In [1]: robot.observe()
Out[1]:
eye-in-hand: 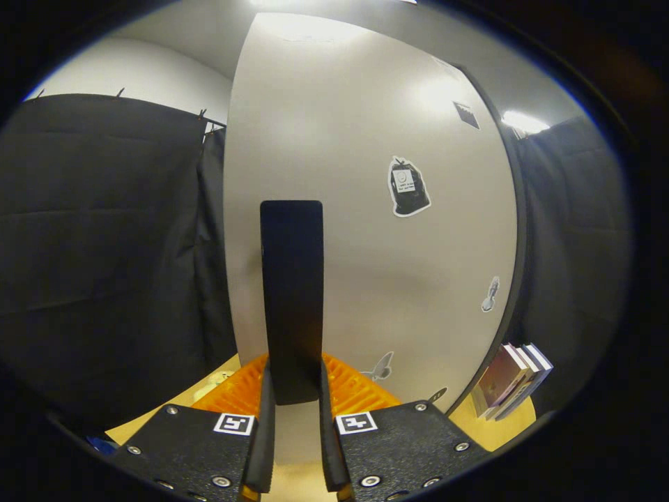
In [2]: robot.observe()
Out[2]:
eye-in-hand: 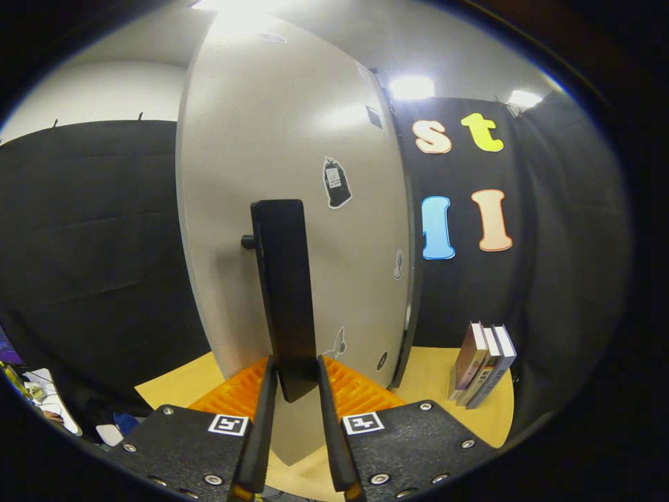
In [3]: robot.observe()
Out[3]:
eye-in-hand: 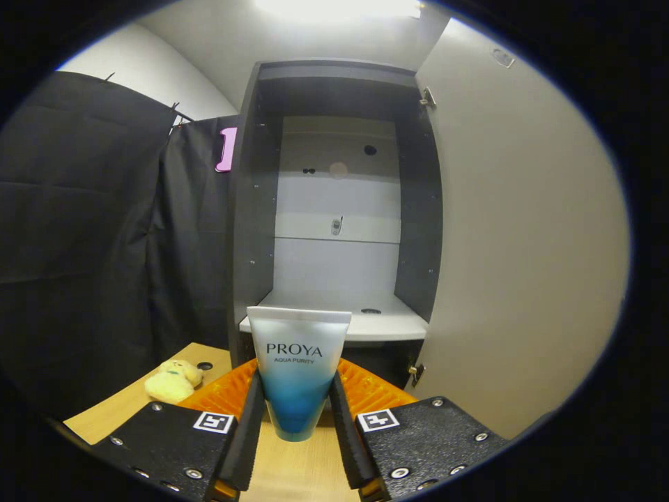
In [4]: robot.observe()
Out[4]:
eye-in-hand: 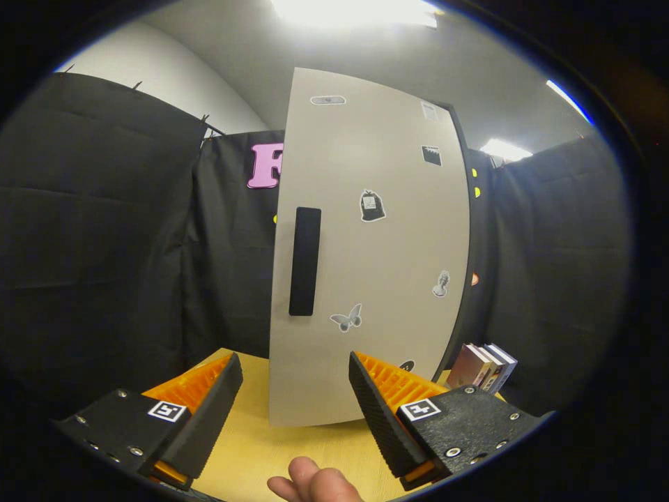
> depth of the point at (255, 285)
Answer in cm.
93.2 cm
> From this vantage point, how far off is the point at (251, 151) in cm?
105.8 cm
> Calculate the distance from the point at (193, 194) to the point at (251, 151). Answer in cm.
40.4 cm
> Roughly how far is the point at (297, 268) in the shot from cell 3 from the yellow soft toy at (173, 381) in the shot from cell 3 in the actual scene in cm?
47.3 cm
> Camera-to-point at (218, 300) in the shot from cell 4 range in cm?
89.7 cm
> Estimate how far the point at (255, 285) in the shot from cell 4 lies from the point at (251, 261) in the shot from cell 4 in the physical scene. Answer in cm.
12.5 cm
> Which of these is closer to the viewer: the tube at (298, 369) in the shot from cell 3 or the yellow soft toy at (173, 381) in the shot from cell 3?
The tube
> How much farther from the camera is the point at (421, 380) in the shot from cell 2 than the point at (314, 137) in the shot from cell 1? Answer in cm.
43.2 cm
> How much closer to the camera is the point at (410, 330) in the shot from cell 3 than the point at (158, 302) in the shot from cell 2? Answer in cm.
51.8 cm
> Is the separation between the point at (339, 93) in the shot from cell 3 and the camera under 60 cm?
Yes
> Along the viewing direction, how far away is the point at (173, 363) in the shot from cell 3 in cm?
42.5 cm
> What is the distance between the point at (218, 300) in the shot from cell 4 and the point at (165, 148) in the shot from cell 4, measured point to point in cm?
89.2 cm
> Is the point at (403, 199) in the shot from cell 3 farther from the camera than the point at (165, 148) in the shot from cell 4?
No
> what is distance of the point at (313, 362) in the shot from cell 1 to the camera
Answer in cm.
12.6 cm
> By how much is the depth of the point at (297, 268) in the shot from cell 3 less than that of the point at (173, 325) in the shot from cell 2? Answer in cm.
32.6 cm
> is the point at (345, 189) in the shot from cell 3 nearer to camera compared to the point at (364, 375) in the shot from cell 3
No
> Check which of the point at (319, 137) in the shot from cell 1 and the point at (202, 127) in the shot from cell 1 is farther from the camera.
The point at (202, 127) in the shot from cell 1
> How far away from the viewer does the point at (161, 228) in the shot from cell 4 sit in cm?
79.4 cm
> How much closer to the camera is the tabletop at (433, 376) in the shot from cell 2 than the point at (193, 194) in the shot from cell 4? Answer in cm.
38.0 cm
